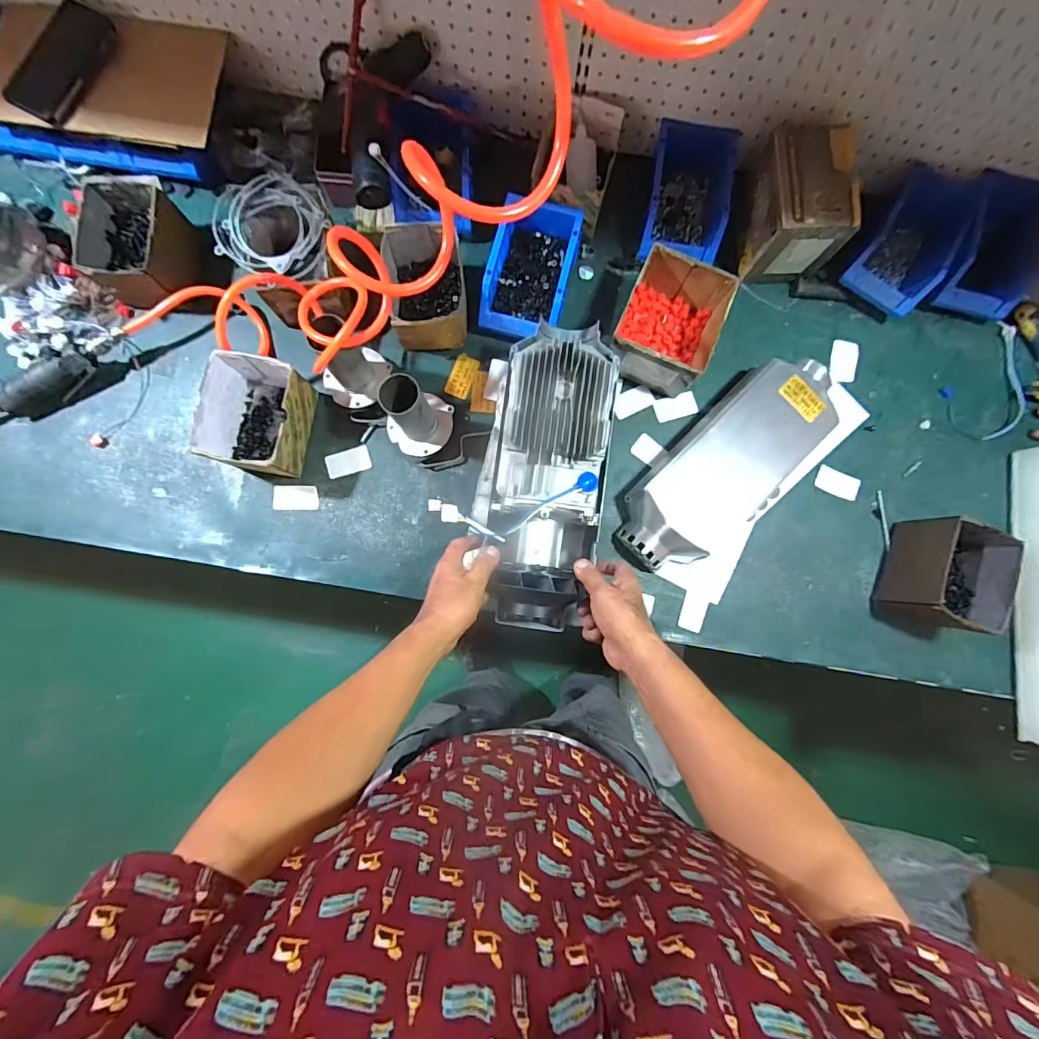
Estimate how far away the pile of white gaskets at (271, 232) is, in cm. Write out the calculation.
Endpoints: (211, 225), (331, 225)
Real span ~ 16.1 cm
Apparent span = 331 - 211 = 120 px
Focal length ~ 480 px
Depth = focal length * real span / apparent span = 480 * 16.1 / 120 = 64.4 cm
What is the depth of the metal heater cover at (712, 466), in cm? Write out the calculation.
Endpoints: (628, 561), (826, 370)
Real span ~ 39.9 cm
Apparent span = sqrt((826 - 628)**2 + (561 - 370)**2) = 275 px
Depth = focal length * real span / apparent span = 480 * 39.9 / 275 = 69.6 cm
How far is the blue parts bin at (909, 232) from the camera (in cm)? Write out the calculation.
Endpoints: (959, 178), (874, 308)
Real span ~ 23.4 cm
Apparent span = sqrt((959 - 874)**2 + (308 - 178)**2) = 155 px
Depth = focal length * real span / apparent span = 480 * 23.4 / 155 = 72.5 cm
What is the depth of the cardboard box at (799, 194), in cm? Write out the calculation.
Endpoints: (814, 123), (787, 280)
Real span ~ 22.9 cm
Apparent span = sqrt((814 - 787)**2 + (280 - 123)**2) = 159 px
Depth = focal length * real span / apparent span = 480 * 22.9 / 159 = 69.1 cm
